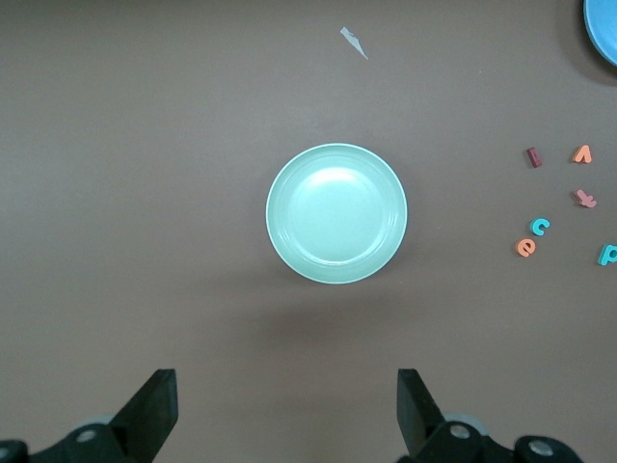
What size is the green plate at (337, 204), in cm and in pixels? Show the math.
Actual size ≈ 19.5 cm
Edges: (266, 213), (406, 213)
Apparent size = 406 − 266 = 140 px
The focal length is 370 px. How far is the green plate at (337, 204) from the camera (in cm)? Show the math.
Depth = focal length × actual size ÷ apparent size = 370 × 19.5 ÷ 140 = 51.5 cm
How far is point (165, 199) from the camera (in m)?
0.547
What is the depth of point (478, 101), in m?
0.523
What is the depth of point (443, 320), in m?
0.564
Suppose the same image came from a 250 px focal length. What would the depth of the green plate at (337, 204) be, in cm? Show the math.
Depth = focal length × actual size ÷ apparent size = 250 × 19.5 ÷ 140 = 34.8 cm
